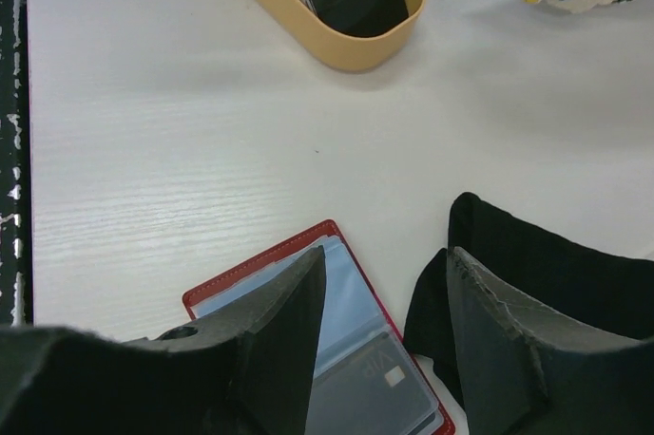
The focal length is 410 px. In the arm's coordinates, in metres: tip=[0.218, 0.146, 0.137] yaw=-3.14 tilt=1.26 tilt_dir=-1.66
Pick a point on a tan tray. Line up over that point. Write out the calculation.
Tan tray: pixel (345, 52)
Going straight down, the gripper lands at: (333, 299)
Offset right in the image ≈ -0.004 m
Offset up in the image ≈ 0.173 m
Image right, in the arm's axes = (cos(yaw), sin(yaw)) = (cos(-3.14), sin(-3.14)) = (-1.000, -0.002)
Image up, in the arm's axes = (-sin(yaw), cos(yaw)) = (0.002, -1.000)
Move = offset right × image right + offset up × image up = -0.004 × (-1.000, -0.002) + 0.173 × (0.002, -1.000) = (0.004, -0.173) m
New position = tip + move = (0.218, 0.146) + (0.004, -0.173) = (0.222, -0.027) m
Length of the move = √(0.004² + (-0.173)²) = 0.173 m
Lined up before the move (within 0.02 m)? 0.173 ≥ 0.02, so no
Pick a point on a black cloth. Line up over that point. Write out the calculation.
Black cloth: pixel (636, 297)
Going straight down, the gripper lands at: (333, 299)
Offset right in the image ≈ 0.210 m
Offset up in the image ≈ 0.006 m
Image right, in the arm's axes = (cos(yaw), sin(yaw)) = (cos(-3.14), sin(-3.14)) = (-1.000, -0.002)
Image up, in the arm's axes = (-sin(yaw), cos(yaw)) = (0.002, -1.000)
Move = offset right × image right + offset up × image up = 0.210 × (-1.000, -0.002) + 0.006 × (0.002, -1.000) = (-0.210, -0.006) m
New position = tip + move = (0.218, 0.146) + (-0.210, -0.006) = (0.008, 0.140) m
Length of the move = √((-0.210)² + (-0.006)²) = 0.210 m
Lined up before the move (within 0.02 m)? 0.210 ≥ 0.02, so no
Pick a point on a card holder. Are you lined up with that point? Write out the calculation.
Card holder: pixel (373, 397)
Going straight down, the gripper lands at: (333, 299)
Offset right in the image ≈ 0.026 m
Offset up in the image ≈ -0.057 m
Image right, in the arm's axes = (cos(yaw), sin(yaw)) = (cos(-3.14), sin(-3.14)) = (-1.000, -0.002)
Image up, in the arm's axes = (-sin(yaw), cos(yaw)) = (0.002, -1.000)
Move = offset right × image right + offset up × image up = 0.026 × (-1.000, -0.002) + (-0.057) × (0.002, -1.000) = (-0.026, 0.057) m
New position = tip + move = (0.218, 0.146) + (-0.026, 0.057) = (0.192, 0.203) m
Length of the move = √((-0.026)² + 0.057²) = 0.063 m
Lined up (within 0.02 m)? 0.063 ≥ 0.02, so no
